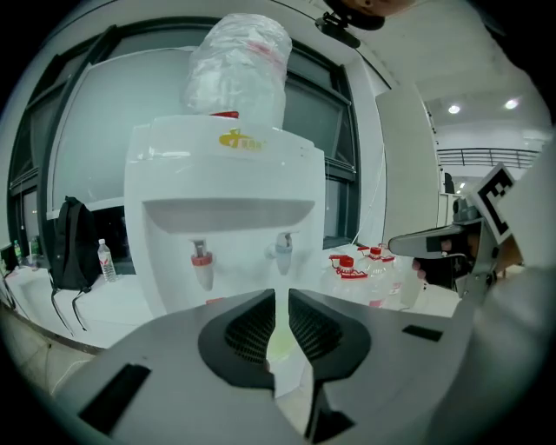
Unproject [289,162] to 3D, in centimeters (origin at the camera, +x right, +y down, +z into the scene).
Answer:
(1.5, -8.8, 17.9)

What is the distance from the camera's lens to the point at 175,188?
11.8cm

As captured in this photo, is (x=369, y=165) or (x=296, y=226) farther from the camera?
(x=369, y=165)

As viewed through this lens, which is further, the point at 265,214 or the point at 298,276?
the point at 298,276

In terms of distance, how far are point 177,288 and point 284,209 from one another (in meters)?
0.207

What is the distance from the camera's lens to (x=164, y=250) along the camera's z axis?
13.8 centimetres

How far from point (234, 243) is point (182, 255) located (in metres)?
0.076

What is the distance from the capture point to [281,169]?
0.568ft

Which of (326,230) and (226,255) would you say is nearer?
(226,255)

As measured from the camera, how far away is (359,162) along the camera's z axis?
109.0cm

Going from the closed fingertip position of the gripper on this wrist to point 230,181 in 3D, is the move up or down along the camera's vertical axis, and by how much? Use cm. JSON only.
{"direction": "up", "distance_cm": 10.3}

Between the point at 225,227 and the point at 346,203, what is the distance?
135.2cm

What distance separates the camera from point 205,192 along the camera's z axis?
13.3 centimetres

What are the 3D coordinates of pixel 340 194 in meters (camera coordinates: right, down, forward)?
(0.660, -0.320, 1.318)

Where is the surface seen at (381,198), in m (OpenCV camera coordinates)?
(0.876, -0.218, 0.948)

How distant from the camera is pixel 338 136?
1182mm

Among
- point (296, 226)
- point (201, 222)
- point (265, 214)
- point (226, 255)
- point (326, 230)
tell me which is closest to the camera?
point (201, 222)

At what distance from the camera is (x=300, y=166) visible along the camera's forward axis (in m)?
0.188

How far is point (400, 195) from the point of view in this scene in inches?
31.87

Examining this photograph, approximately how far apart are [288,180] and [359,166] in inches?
50.60

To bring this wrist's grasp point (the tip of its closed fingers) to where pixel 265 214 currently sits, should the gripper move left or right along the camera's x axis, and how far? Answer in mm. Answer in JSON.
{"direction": "left", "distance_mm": 31}

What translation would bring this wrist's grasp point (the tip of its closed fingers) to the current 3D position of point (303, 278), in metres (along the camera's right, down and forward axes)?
(0.040, 0.055, 0.138)

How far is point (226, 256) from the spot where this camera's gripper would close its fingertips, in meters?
0.117

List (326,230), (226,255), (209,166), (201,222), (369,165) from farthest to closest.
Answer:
(326,230)
(369,165)
(226,255)
(201,222)
(209,166)

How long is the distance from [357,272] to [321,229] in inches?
15.16

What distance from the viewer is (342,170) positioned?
1.051 metres

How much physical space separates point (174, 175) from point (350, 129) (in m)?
1.565
